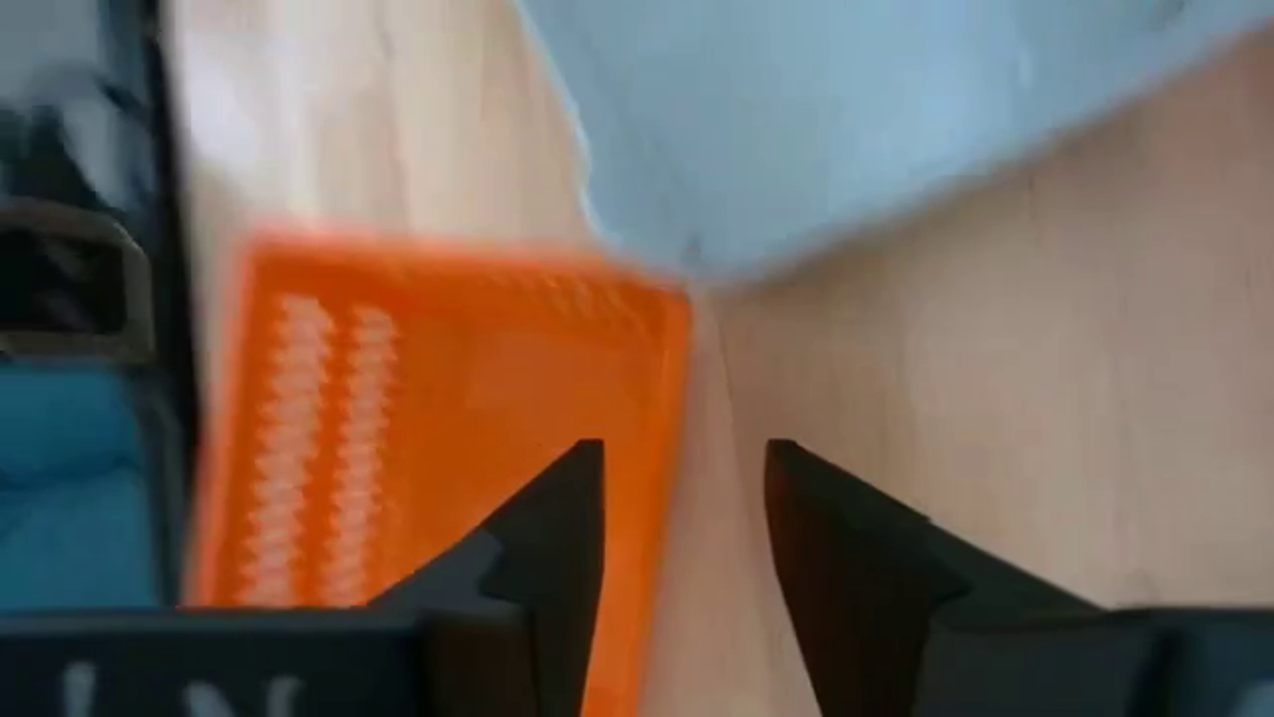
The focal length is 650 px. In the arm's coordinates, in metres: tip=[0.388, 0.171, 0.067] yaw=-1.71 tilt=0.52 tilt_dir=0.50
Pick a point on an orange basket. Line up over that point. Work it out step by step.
Orange basket: pixel (430, 361)
Spot straight below the gripper: (757, 444)
Error right in the image ≈ -0.097 m
Error up in the image ≈ 0.023 m
Image right, in the arm's axes = (cos(yaw), sin(yaw)) = (cos(-1.71), sin(-1.71)) = (-0.139, -0.990)
Image up, in the arm's axes = (-sin(yaw), cos(yaw)) = (0.990, -0.139)
Move = error right × image right + error up × image up = -0.097 × (-0.139, -0.990) + 0.023 × (0.990, -0.139) = (0.036, 0.093) m
Target = tip + move = (0.388, 0.171) + (0.036, 0.093) = (0.424, 0.264) m
Distance to move = √(0.036² + 0.093²) = 0.100 m
Lined up already (within 0.02 m)? 0.100 ≥ 0.02, so no
